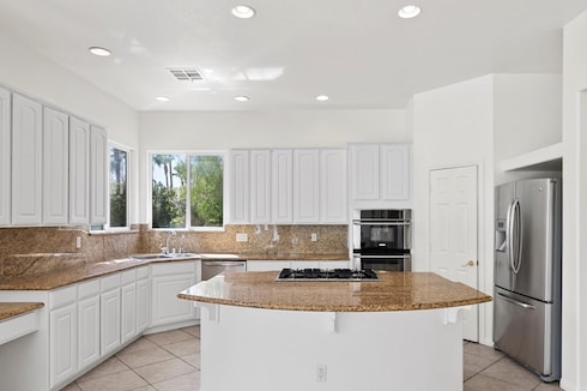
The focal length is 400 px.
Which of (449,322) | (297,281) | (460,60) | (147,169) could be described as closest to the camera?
(449,322)

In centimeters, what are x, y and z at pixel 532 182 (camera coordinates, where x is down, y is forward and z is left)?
(-11, 355, -217)

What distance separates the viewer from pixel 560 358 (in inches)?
129

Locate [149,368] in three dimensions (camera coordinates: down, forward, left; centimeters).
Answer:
(164, 376, 136)

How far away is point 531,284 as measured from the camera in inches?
138

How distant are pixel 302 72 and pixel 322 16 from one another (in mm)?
1249

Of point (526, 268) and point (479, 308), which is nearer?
point (526, 268)

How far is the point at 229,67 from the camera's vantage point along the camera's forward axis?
13.9 feet

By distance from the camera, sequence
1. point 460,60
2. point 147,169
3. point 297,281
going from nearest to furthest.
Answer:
point 297,281, point 460,60, point 147,169

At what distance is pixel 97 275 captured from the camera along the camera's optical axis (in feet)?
12.3

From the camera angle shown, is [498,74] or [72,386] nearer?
[72,386]

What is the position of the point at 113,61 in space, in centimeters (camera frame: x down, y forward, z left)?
(-131, 410, 178)

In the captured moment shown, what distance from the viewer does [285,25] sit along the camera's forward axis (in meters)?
3.31

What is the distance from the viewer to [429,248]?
4862 mm

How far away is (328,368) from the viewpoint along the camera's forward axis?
2636mm

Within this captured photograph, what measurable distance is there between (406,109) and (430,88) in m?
0.82

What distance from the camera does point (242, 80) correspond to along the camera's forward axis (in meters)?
4.67

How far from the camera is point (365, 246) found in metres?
5.07

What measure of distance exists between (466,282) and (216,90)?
376 centimetres

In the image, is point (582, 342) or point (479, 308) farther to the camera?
point (479, 308)

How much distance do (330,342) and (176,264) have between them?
3.00 metres

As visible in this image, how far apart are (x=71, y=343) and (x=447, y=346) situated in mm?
2998

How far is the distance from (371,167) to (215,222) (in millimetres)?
2491
